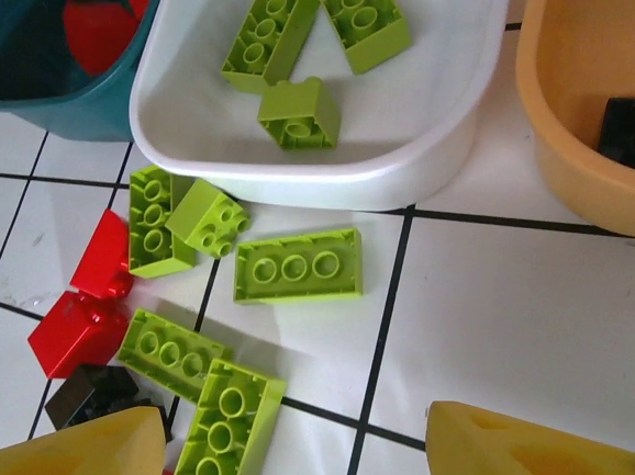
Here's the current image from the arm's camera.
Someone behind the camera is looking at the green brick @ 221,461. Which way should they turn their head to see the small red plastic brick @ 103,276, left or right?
Left.

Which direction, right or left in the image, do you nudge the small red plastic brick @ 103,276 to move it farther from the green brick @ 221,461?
Left.

